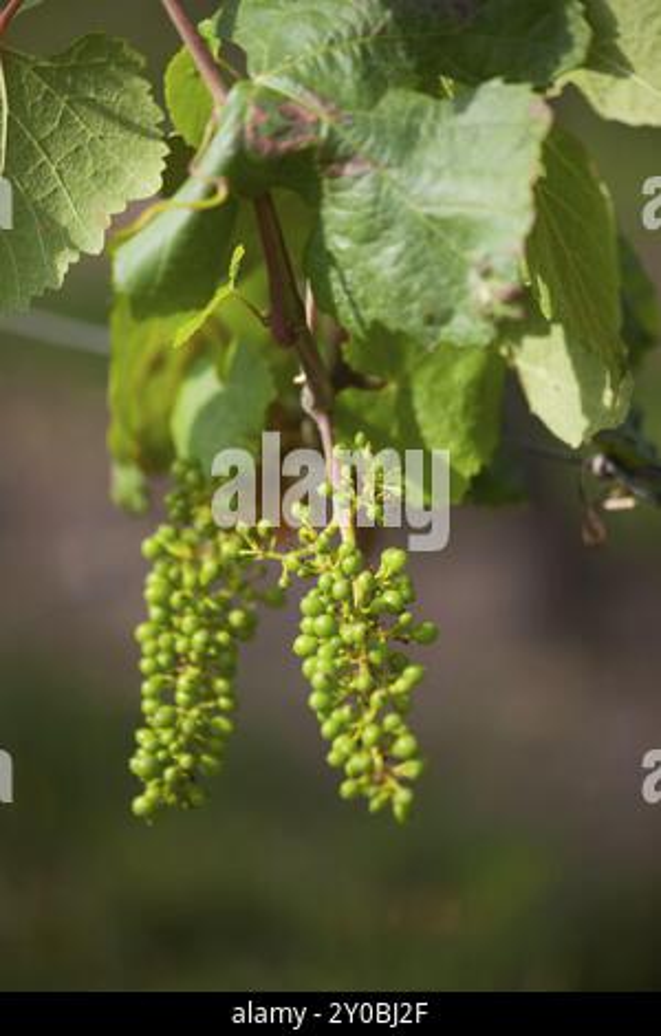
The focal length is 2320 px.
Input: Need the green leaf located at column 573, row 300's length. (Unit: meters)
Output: approximately 0.101m
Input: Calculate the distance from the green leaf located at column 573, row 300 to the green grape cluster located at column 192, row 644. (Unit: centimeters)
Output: approximately 16.8cm
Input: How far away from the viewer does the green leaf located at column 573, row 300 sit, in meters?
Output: approximately 0.744m
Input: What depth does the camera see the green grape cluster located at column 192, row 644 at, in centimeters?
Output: approximately 76.9cm
